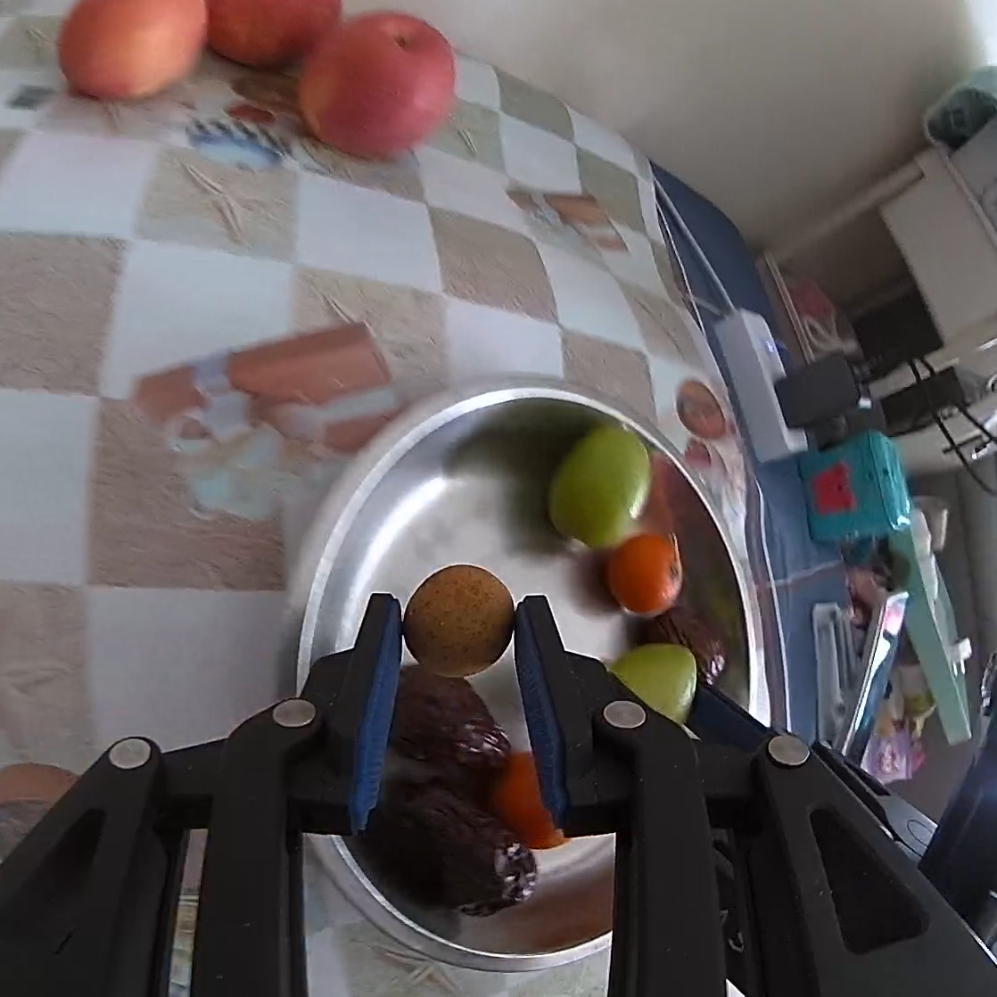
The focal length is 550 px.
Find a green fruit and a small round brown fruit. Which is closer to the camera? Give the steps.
Green fruit: pixel (603, 479), depth ≈ 21.4 cm
Small round brown fruit: pixel (459, 616), depth ≈ 11.5 cm
Compare the depths: 11.5 < 21.4
Closer to the camera: small round brown fruit
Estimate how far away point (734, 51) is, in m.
0.314
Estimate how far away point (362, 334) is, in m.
0.206
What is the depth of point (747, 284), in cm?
46.9
